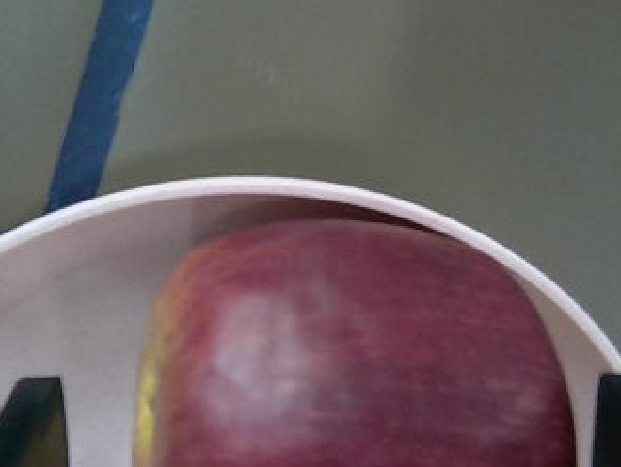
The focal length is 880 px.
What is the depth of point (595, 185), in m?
0.202
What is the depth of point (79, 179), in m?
0.190
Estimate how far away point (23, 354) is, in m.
0.188
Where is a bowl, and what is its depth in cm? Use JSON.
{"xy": [53, 296], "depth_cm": 18.3}
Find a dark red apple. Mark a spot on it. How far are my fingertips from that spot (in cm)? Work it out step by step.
Where the fingertips would meet: pixel (327, 402), depth ≈ 15.9 cm
Dark red apple: pixel (354, 428), depth ≈ 13.3 cm
Forward = object depth − fingertip depth = 13.3 − 15.9 = -2.6 cm
Right of the fingertips ≈ 0.2 cm
Down from the fingertips ≈ -0.2 cm
Distance = √(forward² + right² + down²) = √((-2.6)² + 0.2² + (-0.2)²) = 2.6 cm
